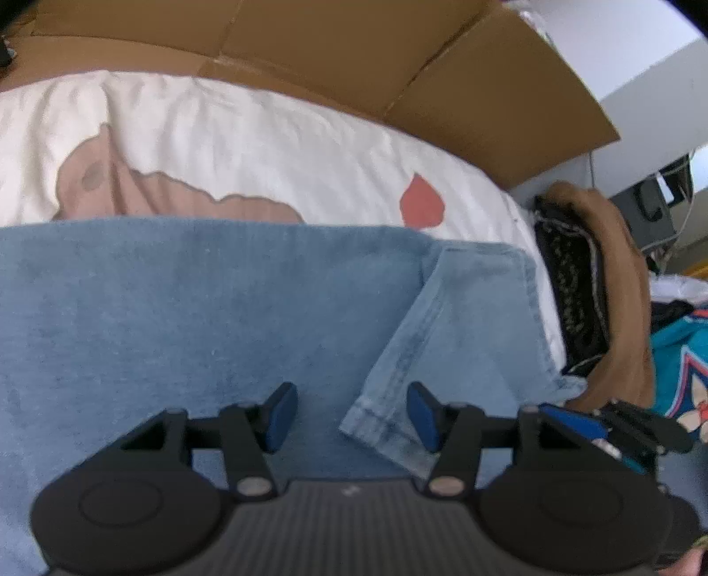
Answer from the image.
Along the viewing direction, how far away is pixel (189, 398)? approx. 129 mm
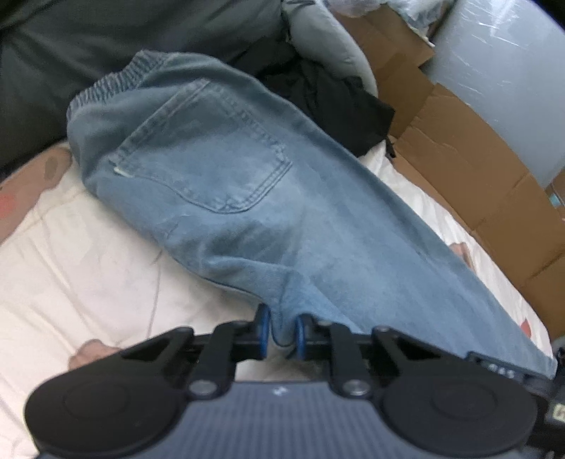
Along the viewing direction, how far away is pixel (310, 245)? approx. 257 mm
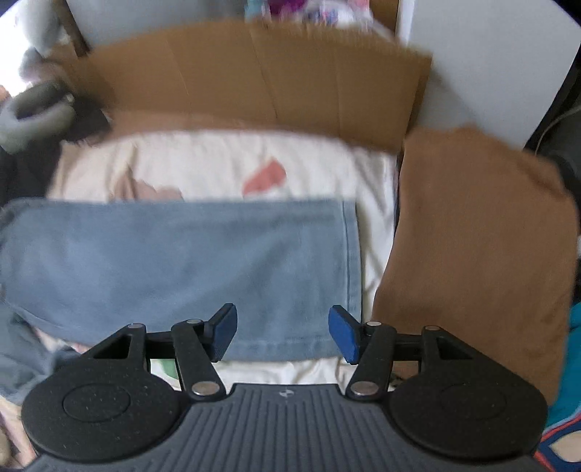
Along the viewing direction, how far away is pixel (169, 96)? approx. 410 mm
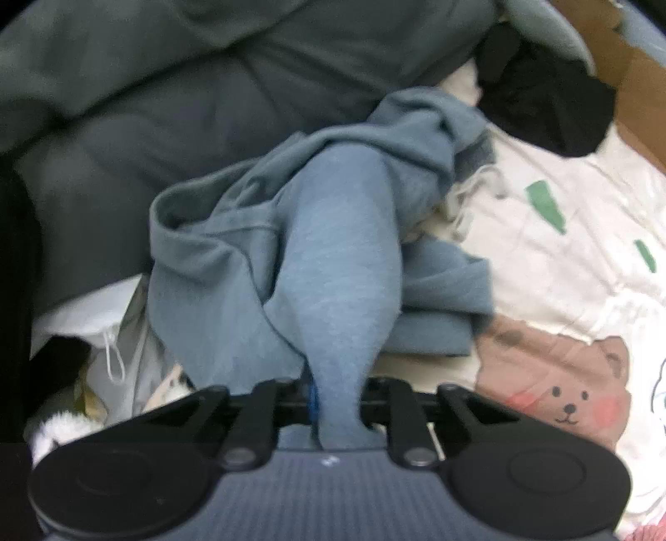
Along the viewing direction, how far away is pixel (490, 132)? approx. 351 mm
